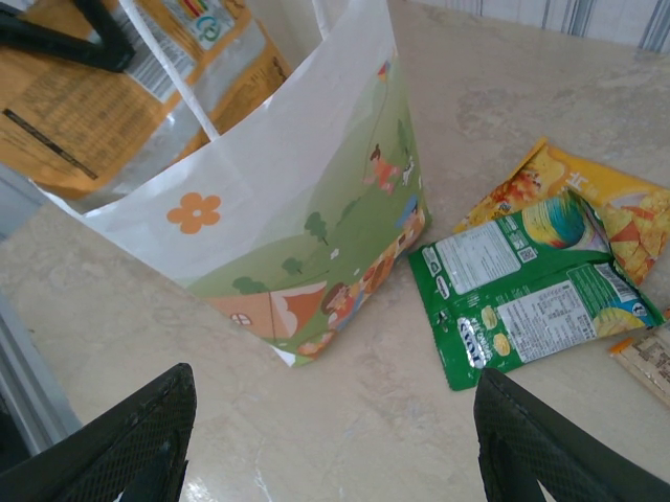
**Question:** What is the distance between the crinkled yellow snack packet at column 631, row 204 and the green packet at column 519, row 288, measured point to point, in cm?
**Answer:** 12.6

**Question:** width of the green packet at column 519, row 288, in cm?
**Answer:** 15.5

**Question:** Report the depth value at the green packet at column 519, row 288. I need it in cm.
**Answer:** 33.8

**Question:** Which one is farther, camera-wise: the bag at column 283, row 222 or the crinkled yellow snack packet at column 631, row 204?
**Answer:** crinkled yellow snack packet

